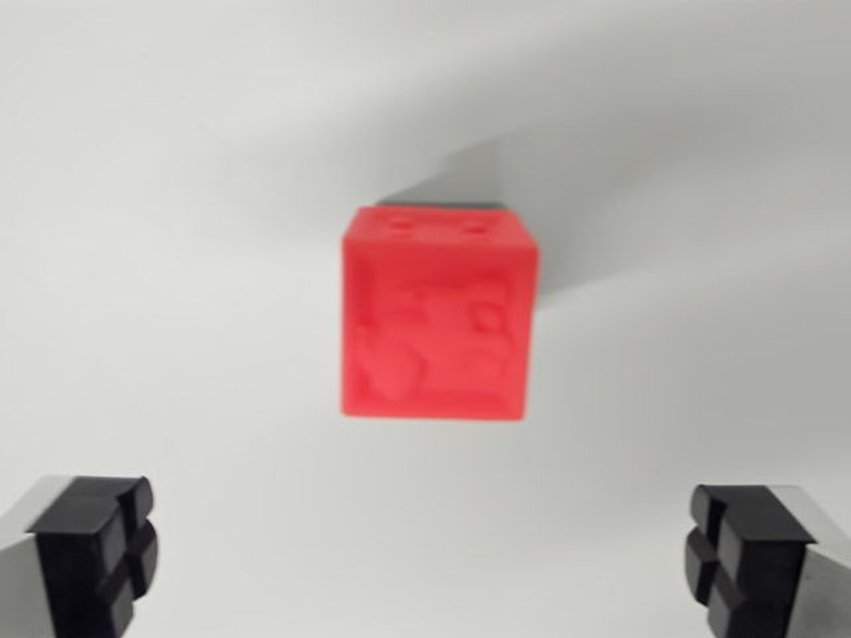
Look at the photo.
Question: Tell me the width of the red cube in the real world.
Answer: The red cube: about 53 mm.

